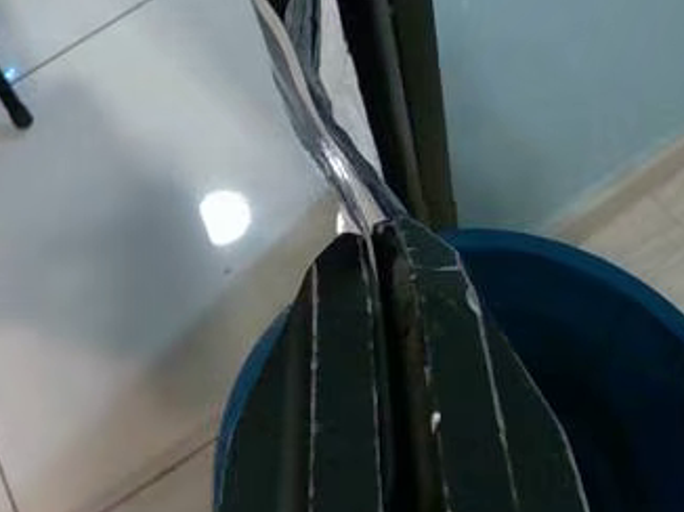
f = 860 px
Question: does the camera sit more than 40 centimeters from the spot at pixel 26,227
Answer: Yes.

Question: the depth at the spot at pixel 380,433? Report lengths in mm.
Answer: I'd say 72 millimeters.

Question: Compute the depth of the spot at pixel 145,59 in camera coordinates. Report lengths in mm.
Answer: Close to 1009 millimeters.

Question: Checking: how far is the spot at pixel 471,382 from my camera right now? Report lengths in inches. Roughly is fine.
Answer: Somewhere near 3 inches.

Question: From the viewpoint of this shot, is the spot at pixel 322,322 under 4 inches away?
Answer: Yes.

